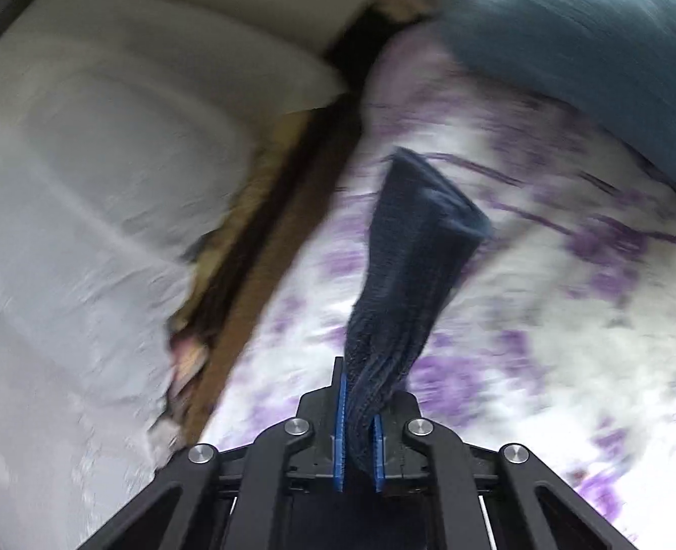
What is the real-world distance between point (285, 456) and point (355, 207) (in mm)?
186

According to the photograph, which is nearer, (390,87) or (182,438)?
(390,87)

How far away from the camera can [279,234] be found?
47.8 cm

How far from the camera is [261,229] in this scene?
0.479 meters

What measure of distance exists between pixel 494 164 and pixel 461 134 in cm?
3.4

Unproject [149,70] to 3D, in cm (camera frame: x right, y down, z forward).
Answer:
(-34.9, -37.3, 39.3)

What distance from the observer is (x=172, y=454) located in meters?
0.451

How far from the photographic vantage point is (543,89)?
0.411 ft

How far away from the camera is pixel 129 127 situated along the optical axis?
0.381 meters

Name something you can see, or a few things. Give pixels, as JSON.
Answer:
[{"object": "blue-grey pillow", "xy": [609, 55]}]

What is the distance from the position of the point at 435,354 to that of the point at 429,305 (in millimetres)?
61

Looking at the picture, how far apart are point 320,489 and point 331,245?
0.587 feet

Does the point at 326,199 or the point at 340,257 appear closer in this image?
the point at 340,257

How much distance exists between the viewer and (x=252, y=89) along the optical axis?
1.513 feet

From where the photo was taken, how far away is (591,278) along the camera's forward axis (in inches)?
3.55

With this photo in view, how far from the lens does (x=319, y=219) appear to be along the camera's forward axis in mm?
490

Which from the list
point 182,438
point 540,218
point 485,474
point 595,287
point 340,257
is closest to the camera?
point 485,474

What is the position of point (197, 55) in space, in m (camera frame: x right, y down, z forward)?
(-0.266, -0.405, 0.424)
